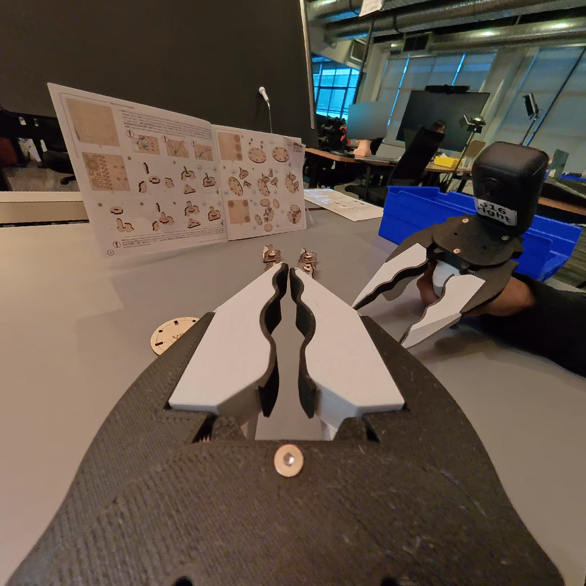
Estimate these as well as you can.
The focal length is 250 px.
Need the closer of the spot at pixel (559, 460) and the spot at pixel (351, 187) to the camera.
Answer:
spot at pixel (559, 460)
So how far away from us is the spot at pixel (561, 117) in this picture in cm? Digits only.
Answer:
477.5
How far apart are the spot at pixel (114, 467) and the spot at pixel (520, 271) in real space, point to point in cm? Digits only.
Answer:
49.9
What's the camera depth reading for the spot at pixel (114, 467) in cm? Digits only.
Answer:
5.2
